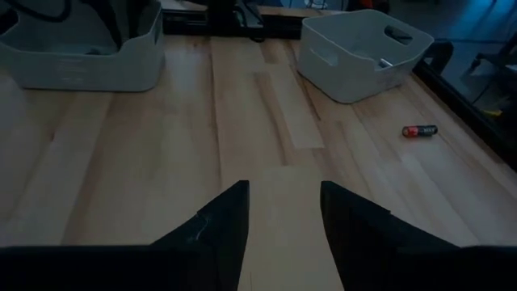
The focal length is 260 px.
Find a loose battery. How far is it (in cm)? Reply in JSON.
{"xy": [420, 132], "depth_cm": 36.7}
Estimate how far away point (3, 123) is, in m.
0.301
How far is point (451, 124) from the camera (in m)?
0.403
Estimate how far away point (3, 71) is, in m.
0.365
